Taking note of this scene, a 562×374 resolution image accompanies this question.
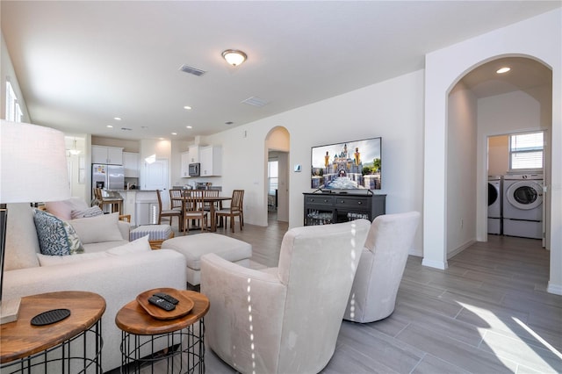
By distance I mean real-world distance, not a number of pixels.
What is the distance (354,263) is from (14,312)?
4.51 ft

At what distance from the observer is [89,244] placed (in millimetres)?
2645

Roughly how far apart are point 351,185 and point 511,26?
2.59 m

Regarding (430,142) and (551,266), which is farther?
(430,142)

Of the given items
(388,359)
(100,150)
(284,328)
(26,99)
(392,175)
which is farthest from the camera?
(100,150)

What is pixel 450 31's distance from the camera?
280 centimetres

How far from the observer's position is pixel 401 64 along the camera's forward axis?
11.7 ft

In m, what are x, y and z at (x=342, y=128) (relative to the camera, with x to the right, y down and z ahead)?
(1.13, -1.08, 4.72)

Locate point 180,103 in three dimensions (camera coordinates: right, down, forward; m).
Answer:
(-2.04, -1.70, 5.18)

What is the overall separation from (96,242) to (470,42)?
4785 mm

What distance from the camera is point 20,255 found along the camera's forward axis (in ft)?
4.12

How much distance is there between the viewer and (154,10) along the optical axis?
7.92 feet

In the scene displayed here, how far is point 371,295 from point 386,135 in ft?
9.62

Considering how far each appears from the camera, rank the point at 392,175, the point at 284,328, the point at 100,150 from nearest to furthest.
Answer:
1. the point at 284,328
2. the point at 392,175
3. the point at 100,150

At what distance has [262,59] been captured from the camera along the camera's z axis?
3375mm

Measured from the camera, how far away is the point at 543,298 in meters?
2.39

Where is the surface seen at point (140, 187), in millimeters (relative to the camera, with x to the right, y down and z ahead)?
(-5069, 16, 9242)

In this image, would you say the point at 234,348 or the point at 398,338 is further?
the point at 398,338

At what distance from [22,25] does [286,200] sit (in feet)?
20.9

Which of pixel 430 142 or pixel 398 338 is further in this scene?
pixel 430 142

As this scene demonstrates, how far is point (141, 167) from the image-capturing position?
9.20 metres

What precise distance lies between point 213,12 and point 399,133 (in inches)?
119

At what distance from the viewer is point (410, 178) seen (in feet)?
12.7
